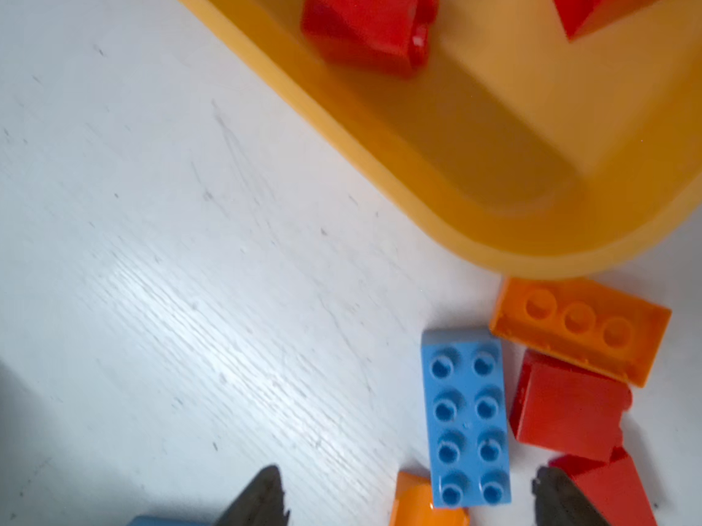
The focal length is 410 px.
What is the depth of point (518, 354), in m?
0.179
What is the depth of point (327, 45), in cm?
15.1
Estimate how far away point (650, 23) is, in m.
0.161
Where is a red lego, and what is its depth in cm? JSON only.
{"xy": [370, 5], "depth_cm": 13.8}
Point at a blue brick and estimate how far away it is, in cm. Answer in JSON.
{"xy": [460, 353], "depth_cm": 16.2}
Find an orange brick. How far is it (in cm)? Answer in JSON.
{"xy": [591, 325], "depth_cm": 16.5}
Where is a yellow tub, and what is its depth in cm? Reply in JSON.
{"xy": [551, 149], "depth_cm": 16.8}
